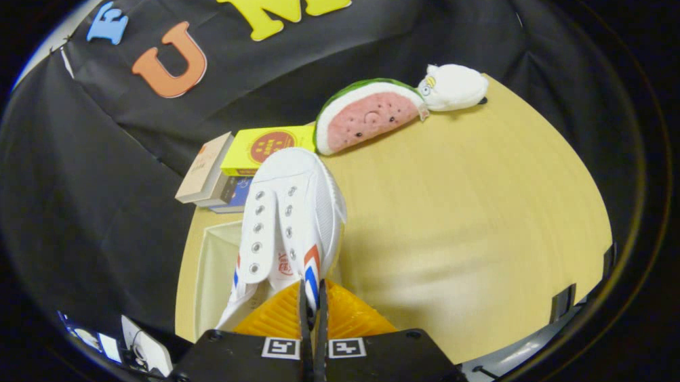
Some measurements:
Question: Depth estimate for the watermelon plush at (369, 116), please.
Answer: I'd say 468 millimeters.

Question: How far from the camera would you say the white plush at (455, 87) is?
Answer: Somewhere near 412 millimeters.

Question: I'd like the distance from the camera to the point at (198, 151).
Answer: It's about 802 millimeters away.

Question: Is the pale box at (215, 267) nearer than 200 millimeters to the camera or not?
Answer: no

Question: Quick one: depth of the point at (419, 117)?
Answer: 527 millimeters from the camera.

